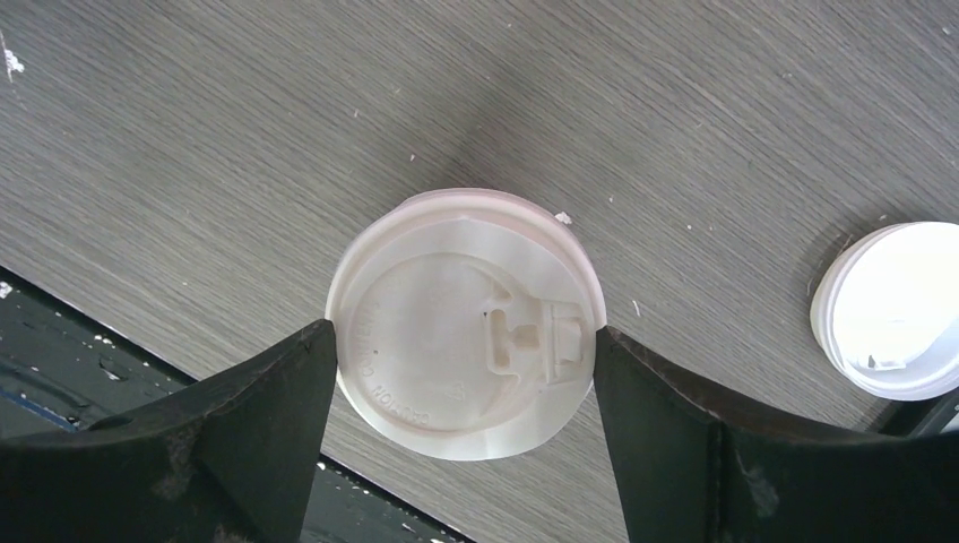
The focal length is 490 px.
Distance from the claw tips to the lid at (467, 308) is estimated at 1.0 centimeters.
